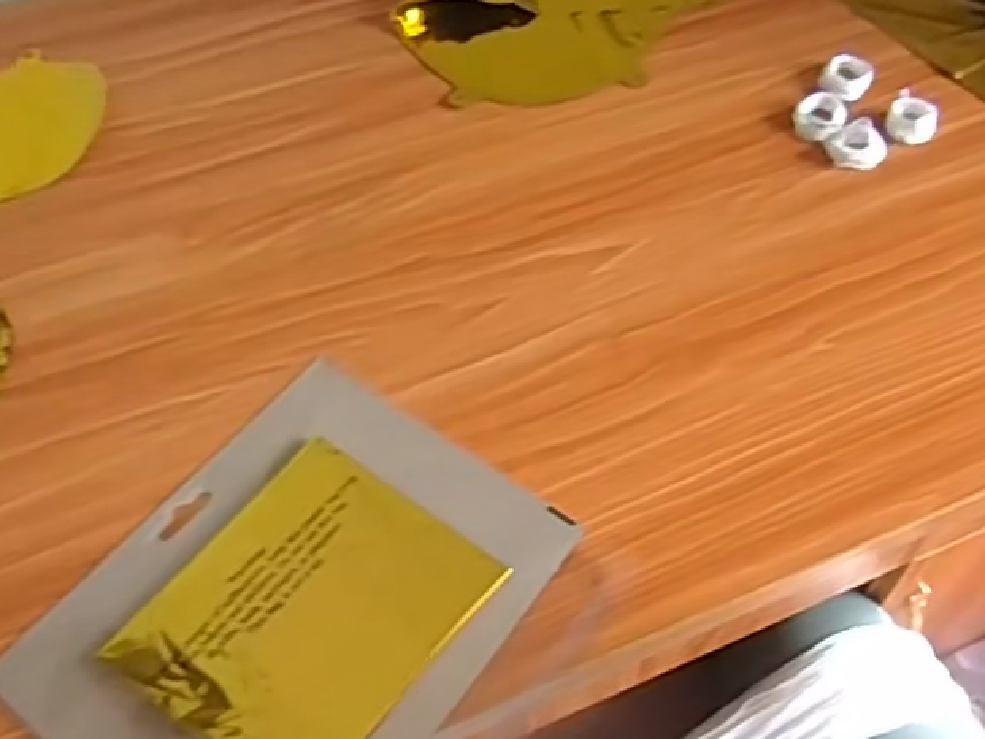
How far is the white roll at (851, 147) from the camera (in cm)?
54.5
